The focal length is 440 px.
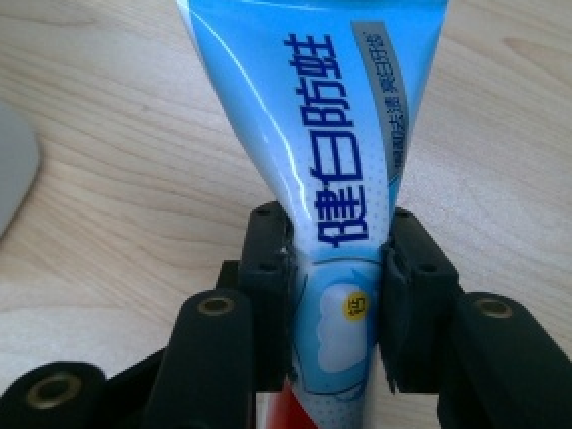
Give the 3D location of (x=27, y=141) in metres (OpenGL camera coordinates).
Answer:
(-0.092, 0.026, -0.156)

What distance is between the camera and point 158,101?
17.2cm

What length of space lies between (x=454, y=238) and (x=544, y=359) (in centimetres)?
10.8

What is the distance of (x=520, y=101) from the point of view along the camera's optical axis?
17.2cm

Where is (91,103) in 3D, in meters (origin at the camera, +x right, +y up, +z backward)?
(-0.075, 0.043, -0.172)

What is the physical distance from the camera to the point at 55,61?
175 millimetres

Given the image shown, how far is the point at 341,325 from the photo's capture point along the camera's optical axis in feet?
0.28

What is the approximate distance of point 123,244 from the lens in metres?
0.16

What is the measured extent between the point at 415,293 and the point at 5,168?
13.9cm

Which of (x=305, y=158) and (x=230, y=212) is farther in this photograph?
(x=230, y=212)

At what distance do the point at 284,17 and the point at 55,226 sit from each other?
4.79 inches

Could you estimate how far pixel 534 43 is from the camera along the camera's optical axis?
17.6 centimetres

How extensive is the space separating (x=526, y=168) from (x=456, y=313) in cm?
12.1

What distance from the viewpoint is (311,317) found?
86mm

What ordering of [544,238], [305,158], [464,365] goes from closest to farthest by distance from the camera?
1. [464,365]
2. [305,158]
3. [544,238]

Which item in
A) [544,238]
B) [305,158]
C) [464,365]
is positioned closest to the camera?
[464,365]

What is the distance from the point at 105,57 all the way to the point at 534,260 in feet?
0.60

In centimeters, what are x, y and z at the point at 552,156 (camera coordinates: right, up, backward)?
(10.4, 2.3, -16.8)

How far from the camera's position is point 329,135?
0.284 ft

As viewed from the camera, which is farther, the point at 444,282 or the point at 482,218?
the point at 482,218

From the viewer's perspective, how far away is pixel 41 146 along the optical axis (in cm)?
16.9

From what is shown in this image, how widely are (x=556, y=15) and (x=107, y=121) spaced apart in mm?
186
